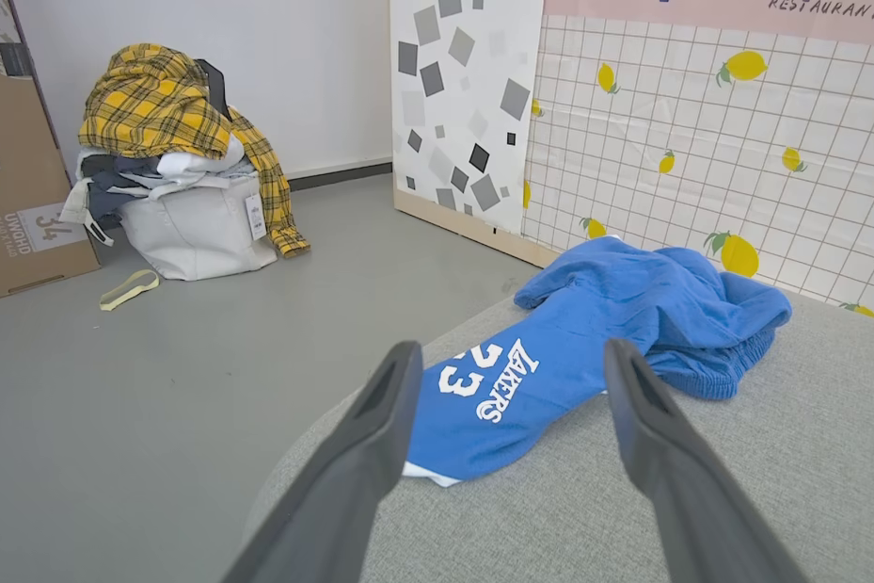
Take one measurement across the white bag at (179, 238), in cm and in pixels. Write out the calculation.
Actual span ≈ 29.1 cm
Edge pixels: (136, 248), (249, 223)
Apparent span = √((249 − 136)² + (248 − 223)²) = 116 px
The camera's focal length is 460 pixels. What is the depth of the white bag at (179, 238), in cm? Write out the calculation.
Distance from the camera = focal length × actual span / apparent span = 460 × 29.1 / 116 = 115.4 cm
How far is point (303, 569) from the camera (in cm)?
6.1
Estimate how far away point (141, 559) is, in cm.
58.6
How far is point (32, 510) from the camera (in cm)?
62.9
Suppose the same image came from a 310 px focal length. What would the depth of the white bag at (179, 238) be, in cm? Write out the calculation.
Distance from the camera = focal length × actual span / apparent span = 310 × 29.1 / 116 = 77.8 cm
